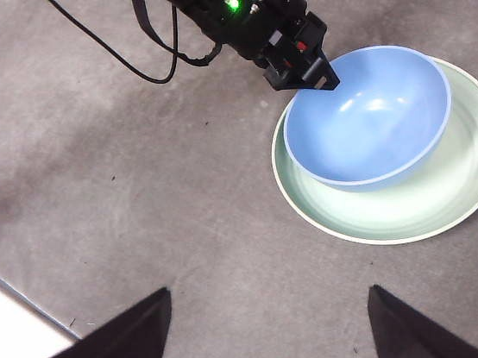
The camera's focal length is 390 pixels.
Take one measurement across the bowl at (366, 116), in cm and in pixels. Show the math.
Physical span ≈ 13.7 cm
Edges: (309, 173), (434, 61)
Span in pixels = √((434 − 309)² + (173 − 61)²) = 168 px
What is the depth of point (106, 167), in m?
0.447
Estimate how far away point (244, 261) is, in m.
0.357
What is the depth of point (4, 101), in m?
0.548
